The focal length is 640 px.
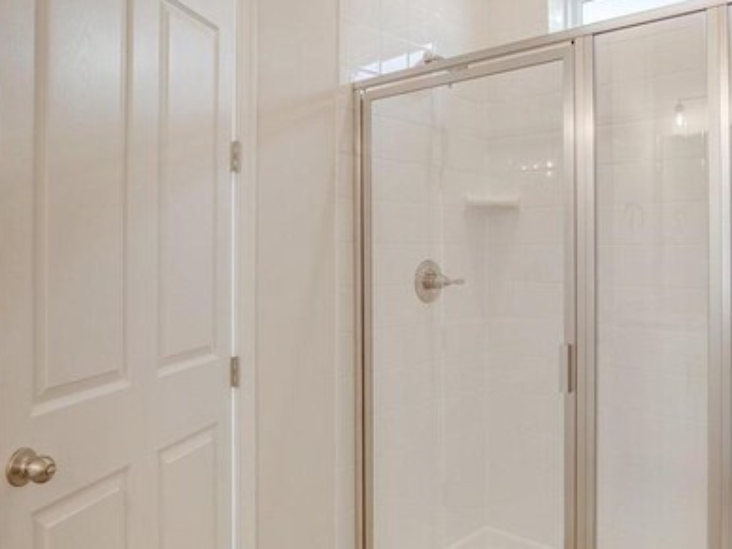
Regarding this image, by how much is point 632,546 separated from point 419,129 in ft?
5.70

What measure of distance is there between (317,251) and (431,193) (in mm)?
593

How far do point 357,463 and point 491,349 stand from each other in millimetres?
738

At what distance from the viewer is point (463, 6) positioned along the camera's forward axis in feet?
9.50

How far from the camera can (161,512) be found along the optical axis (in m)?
1.58

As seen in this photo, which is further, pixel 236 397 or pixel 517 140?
pixel 517 140

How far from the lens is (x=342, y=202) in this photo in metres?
2.29

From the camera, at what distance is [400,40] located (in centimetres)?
256

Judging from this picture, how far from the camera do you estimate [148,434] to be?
60.6 inches

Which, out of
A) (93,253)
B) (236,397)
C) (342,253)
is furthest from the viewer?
(342,253)

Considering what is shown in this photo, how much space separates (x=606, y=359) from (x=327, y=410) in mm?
1059

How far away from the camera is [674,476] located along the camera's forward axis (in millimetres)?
2283

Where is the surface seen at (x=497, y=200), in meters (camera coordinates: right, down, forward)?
(0.53, -0.29, 2.60)

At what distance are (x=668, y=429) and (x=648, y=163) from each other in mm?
963

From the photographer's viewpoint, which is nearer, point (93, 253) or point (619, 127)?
point (93, 253)

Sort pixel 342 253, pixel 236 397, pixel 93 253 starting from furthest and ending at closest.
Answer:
1. pixel 342 253
2. pixel 236 397
3. pixel 93 253

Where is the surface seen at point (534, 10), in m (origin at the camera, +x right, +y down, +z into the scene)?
(0.73, -1.14, 2.84)

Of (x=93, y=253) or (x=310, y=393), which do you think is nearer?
(x=93, y=253)

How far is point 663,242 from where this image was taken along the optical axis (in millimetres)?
2289

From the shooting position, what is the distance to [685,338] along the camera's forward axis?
7.45ft

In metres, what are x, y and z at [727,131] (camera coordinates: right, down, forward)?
(0.96, -0.38, 1.72)

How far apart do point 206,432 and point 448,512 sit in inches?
47.4

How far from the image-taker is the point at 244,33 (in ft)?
6.47
